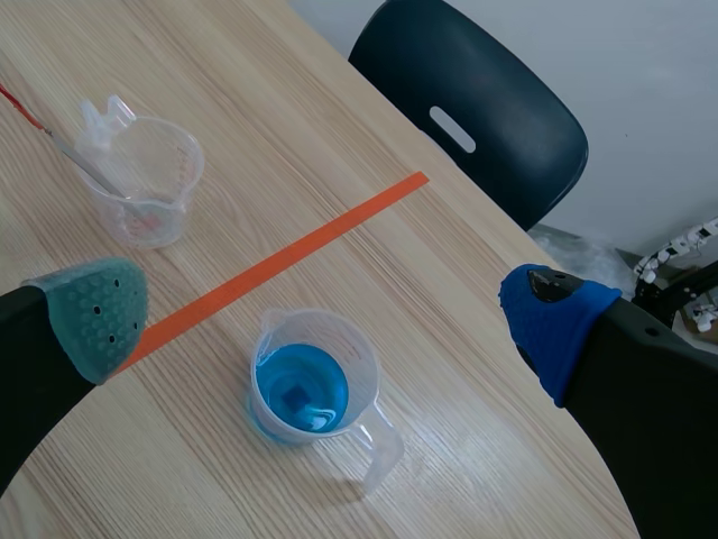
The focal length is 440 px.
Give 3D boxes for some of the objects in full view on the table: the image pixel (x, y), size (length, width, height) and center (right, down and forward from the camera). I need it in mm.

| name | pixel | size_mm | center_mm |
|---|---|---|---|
| measuring cup | [331, 332] | [155, 89, 84] | [-17, 104, 352] |
| measuring cup | [155, 165] | [109, 99, 87] | [-192, -76, 387] |

